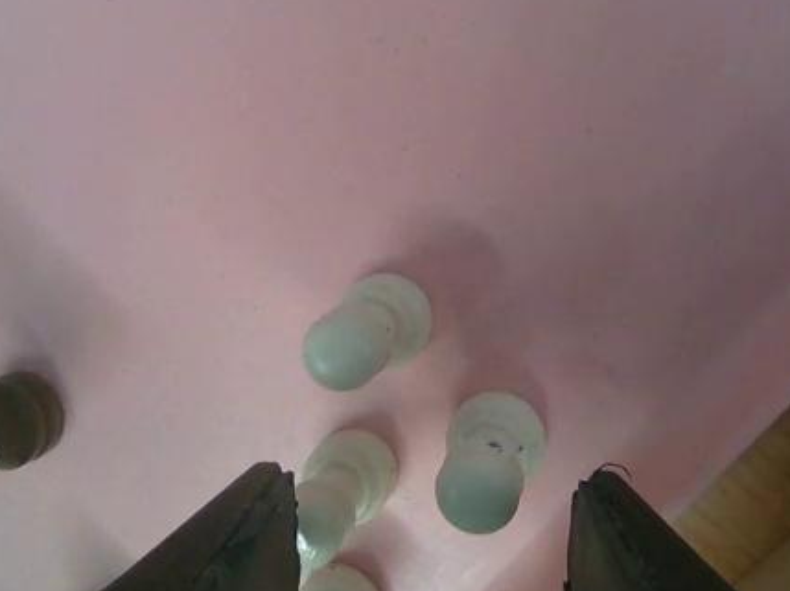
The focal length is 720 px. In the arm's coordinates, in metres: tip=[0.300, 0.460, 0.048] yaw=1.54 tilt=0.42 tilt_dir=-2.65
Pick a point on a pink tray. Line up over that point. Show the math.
Pink tray: at (658, 83)
Going straight down, the gripper lands at: (444, 499)
Offset right in the image ≈ 0.028 m
Offset up in the image ≈ 0.059 m
Image right, in the arm's axes = (cos(yaw), sin(yaw)) = (cos(1.54), sin(1.54)) = (0.031, 1.000)
Image up, in the arm's axes = (-sin(yaw), cos(yaw)) = (-1.000, 0.031)
Move = offset right · image right + offset up · image up = 0.028 · (0.031, 1.000) + 0.059 · (-1.000, 0.031) = (-0.058, 0.030) m
New position = tip + move = (0.300, 0.460) + (-0.058, 0.030) = (0.242, 0.490) m
Length of the move = √((-0.058)² + 0.030²) = 0.065 m
Lined up before the move (within 0.02 m)? 0.065 ≥ 0.02, so no
